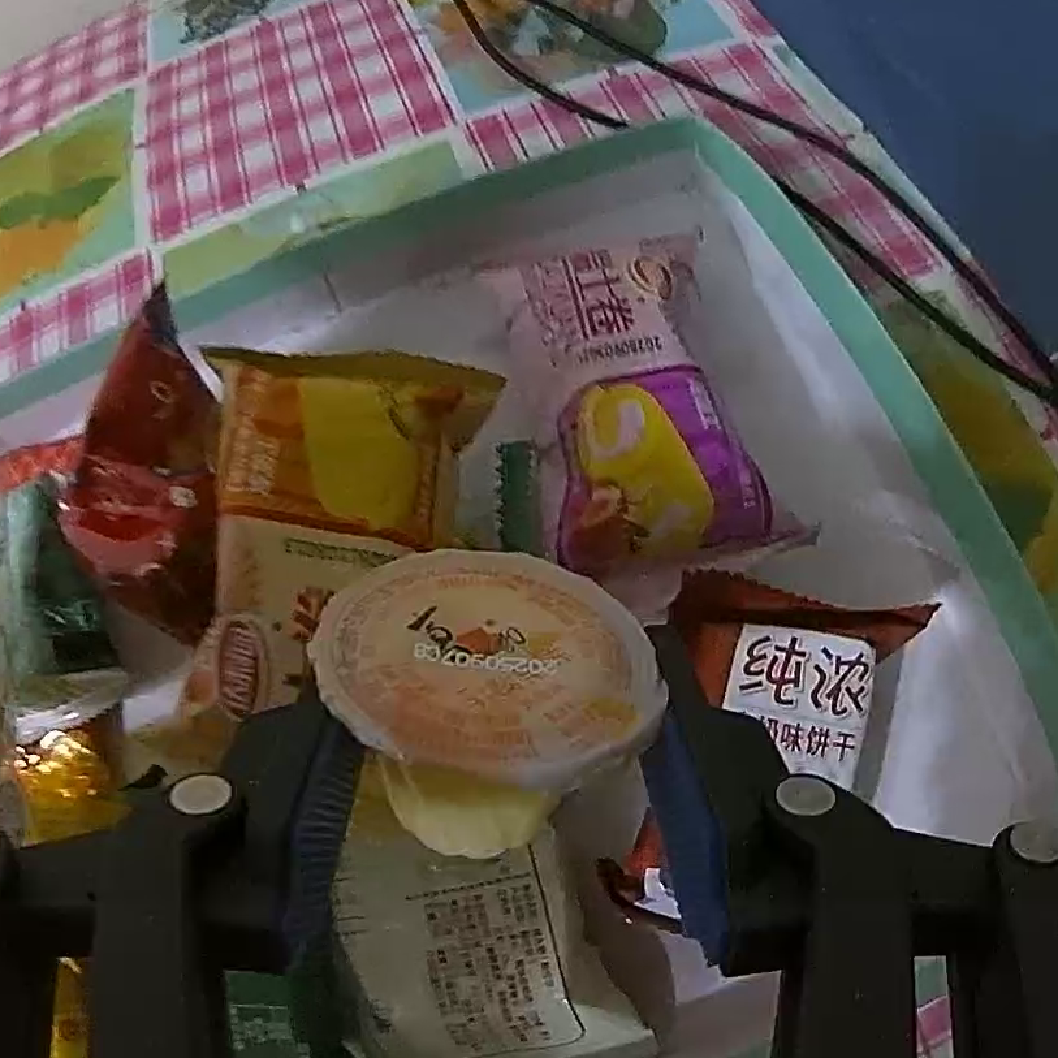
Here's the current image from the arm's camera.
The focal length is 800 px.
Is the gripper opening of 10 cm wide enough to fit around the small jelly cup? Yes.
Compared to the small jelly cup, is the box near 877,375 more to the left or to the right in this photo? Right.
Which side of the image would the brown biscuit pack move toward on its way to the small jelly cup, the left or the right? Left.
